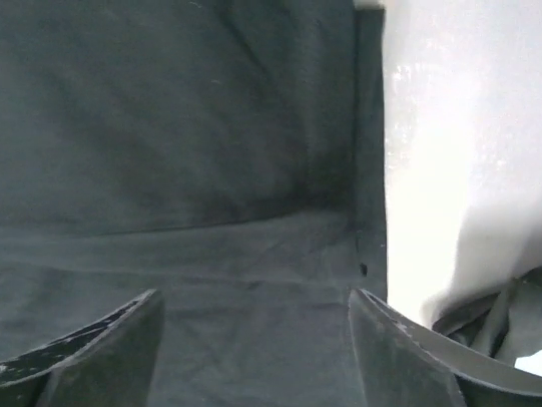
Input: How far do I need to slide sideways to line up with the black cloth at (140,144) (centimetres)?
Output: 6.1 centimetres to the left
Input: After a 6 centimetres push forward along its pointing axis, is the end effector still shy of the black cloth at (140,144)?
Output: yes
